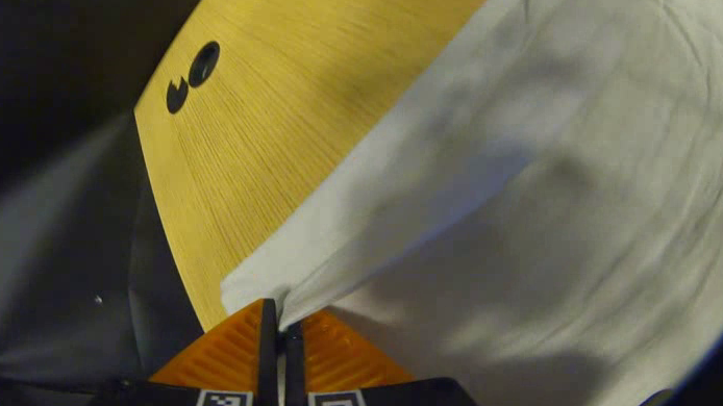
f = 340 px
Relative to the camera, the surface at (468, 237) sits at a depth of 5.1 inches.
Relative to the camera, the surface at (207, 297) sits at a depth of 8.6 inches.
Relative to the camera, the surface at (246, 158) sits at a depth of 8.6 inches.
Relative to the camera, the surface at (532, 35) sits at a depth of 4.7 inches.
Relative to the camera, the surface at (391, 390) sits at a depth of 3.0 inches.
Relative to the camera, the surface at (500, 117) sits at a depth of 5.0 inches.
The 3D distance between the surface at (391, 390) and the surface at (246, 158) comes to 7.5 inches.
